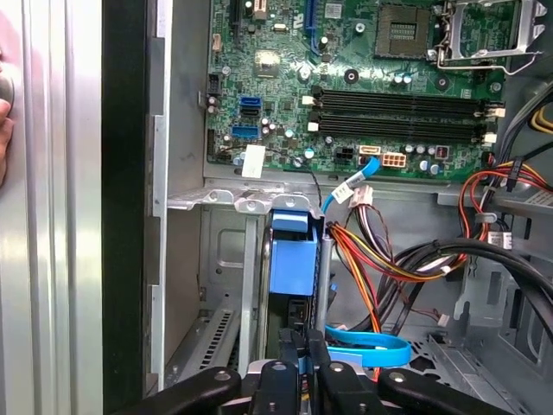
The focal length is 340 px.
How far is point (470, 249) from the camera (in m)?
0.243
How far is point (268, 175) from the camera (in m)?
0.305
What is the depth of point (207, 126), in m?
0.295
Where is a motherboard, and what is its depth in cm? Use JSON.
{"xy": [334, 84], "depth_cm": 28.6}
